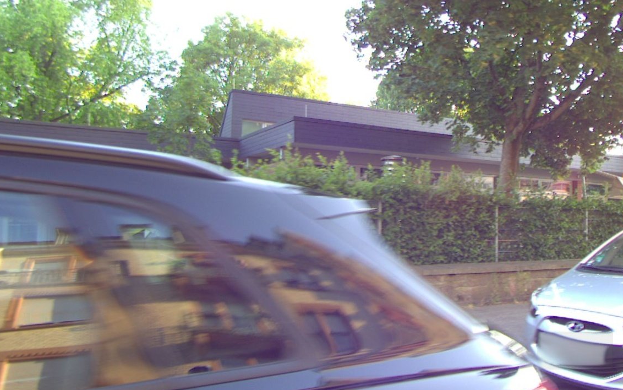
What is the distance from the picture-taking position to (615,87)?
10347 mm

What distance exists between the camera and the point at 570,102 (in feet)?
40.8

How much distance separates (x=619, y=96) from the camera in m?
10.1

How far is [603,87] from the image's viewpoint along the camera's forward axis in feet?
33.5

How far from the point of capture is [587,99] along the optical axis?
1074 centimetres

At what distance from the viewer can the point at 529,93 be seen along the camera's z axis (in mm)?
10015
